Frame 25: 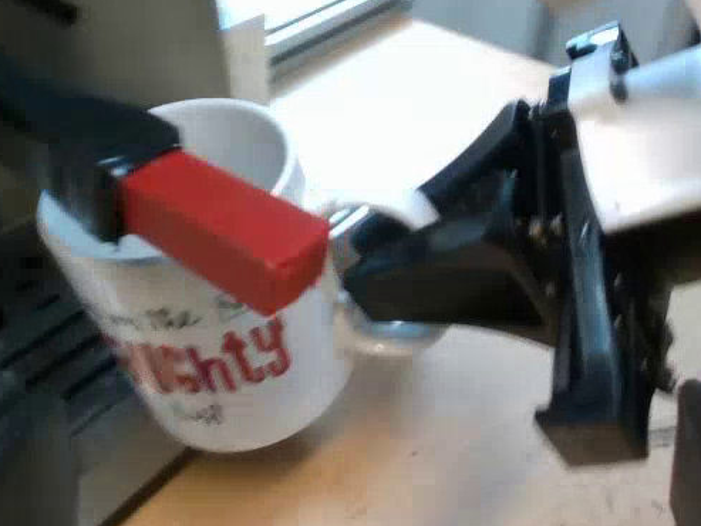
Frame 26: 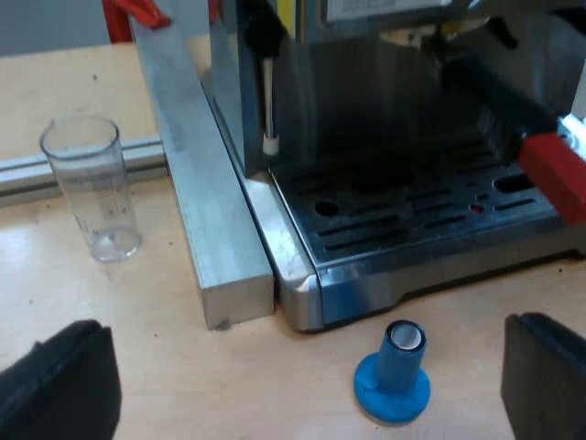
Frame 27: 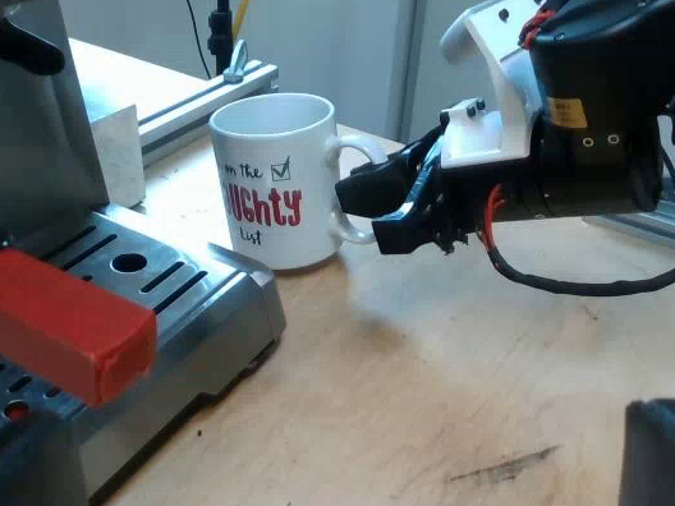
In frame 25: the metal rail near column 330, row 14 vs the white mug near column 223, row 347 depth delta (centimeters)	41.9
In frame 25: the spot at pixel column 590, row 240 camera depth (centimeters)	21.2
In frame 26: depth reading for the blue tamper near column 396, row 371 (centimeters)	34.0
